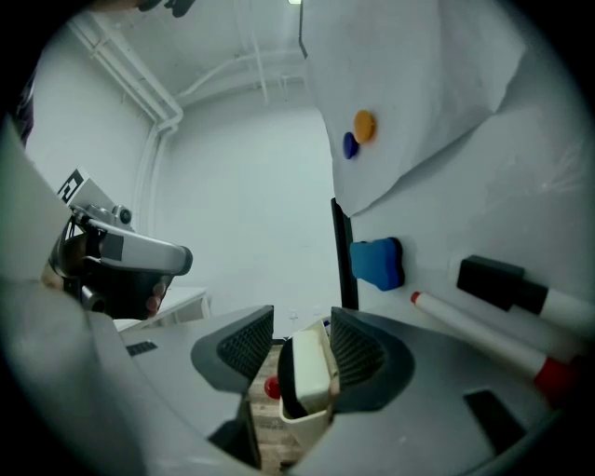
how about pixel (284,244), is it farther than 0.56 m from the camera -> Yes.
how about pixel (199,176), is it farther than 3 m from the camera -> No.
how about pixel (390,183), is it farther than 0.04 m from the camera -> Yes.
how about pixel (302,187), is it farther than 3 m from the camera -> No.
how about pixel (315,223), is it farther than 1 m from the camera -> Yes.
